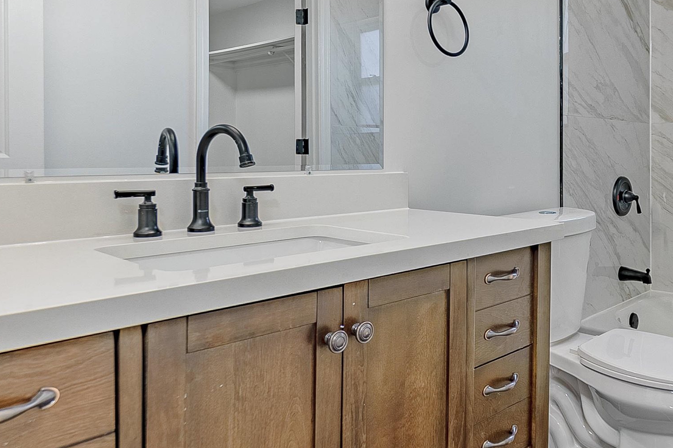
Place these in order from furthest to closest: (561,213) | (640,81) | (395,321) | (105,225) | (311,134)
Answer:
(640,81), (561,213), (311,134), (105,225), (395,321)

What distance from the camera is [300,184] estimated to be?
1527 mm

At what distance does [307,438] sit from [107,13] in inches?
34.3

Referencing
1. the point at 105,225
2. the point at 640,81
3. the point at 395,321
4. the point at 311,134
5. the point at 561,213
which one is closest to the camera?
the point at 395,321

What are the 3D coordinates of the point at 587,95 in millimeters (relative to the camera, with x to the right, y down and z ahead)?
(1069, -545, 2462)

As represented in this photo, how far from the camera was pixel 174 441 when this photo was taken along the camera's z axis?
0.85m

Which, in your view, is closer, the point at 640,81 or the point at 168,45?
the point at 168,45

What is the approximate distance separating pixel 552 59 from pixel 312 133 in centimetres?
122

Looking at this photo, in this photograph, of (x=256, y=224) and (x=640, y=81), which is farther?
(x=640, y=81)

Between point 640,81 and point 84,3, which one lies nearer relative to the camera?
point 84,3

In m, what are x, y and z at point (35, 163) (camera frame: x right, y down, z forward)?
(-0.51, -0.12, 1.22)

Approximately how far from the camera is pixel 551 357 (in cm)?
212

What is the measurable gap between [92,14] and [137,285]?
678 millimetres

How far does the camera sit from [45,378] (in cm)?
75

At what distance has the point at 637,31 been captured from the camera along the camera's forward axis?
272cm

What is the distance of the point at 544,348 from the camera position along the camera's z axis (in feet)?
4.51

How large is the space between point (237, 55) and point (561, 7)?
4.86 feet

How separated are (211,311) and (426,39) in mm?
1256

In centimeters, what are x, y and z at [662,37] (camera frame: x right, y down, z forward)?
(163, -93, 278)

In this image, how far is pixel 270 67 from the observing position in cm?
151

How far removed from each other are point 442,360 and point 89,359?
601mm

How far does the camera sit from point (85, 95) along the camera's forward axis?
126 cm

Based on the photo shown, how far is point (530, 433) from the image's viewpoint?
1391 mm
